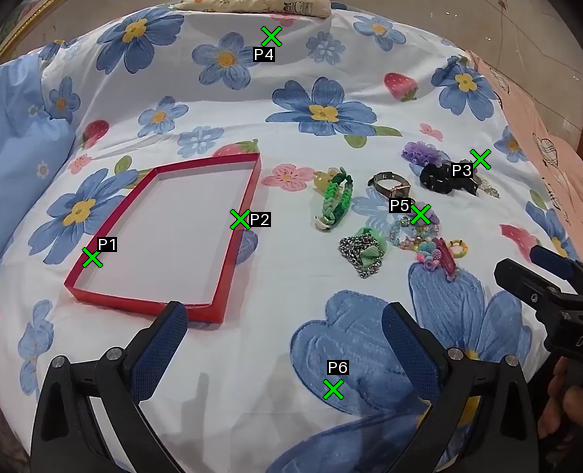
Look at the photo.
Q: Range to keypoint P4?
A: Roughly 453 millimeters.
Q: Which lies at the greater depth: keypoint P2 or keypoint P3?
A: Farther: keypoint P3
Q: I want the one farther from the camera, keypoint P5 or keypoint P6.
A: Keypoint P5 lies farther out.
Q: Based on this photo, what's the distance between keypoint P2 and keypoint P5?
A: Straight line: 218 millimeters.
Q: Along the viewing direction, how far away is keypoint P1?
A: About 231 millimeters.
